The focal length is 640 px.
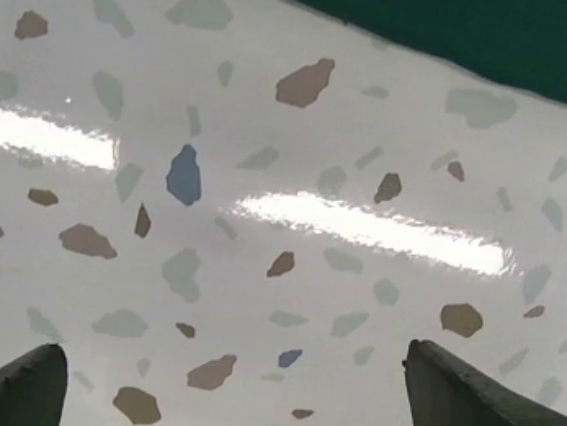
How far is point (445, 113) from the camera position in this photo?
0.746ft

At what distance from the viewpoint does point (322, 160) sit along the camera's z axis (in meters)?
0.229

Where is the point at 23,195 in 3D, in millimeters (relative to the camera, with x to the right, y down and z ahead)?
(-92, -6, 225)

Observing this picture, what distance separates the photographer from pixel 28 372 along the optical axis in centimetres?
12.1

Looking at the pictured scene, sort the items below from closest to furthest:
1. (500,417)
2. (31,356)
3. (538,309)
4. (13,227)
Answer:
(500,417)
(31,356)
(13,227)
(538,309)

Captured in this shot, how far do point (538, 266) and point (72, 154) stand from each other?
0.180m

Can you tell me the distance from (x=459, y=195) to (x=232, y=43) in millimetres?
99

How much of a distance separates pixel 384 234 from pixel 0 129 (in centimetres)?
14.2

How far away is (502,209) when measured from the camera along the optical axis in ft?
0.789

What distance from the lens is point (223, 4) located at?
0.690 feet

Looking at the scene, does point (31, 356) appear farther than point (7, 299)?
No

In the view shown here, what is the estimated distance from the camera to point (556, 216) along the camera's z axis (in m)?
0.243

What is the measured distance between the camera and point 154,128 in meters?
0.221

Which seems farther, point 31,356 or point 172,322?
point 172,322

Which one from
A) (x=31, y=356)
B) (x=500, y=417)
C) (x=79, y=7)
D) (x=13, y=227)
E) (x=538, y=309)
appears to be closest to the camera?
(x=500, y=417)

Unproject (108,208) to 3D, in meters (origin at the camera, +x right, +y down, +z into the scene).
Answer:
(-0.063, -0.002, 0.229)

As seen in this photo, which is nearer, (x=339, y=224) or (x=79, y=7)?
(x=79, y=7)

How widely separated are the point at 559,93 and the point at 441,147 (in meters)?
0.044

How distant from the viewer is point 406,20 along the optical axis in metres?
0.213

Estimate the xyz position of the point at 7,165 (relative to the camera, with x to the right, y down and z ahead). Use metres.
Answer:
(-0.097, -0.017, 0.221)

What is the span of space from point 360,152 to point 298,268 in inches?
1.95

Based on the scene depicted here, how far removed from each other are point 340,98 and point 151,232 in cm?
8.3

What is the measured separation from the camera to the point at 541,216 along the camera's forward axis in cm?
24.3
